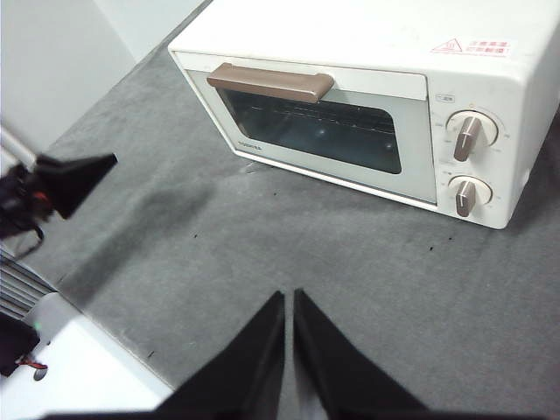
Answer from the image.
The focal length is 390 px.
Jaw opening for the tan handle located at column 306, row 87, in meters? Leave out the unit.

0.024

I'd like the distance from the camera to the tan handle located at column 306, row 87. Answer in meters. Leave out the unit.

0.331

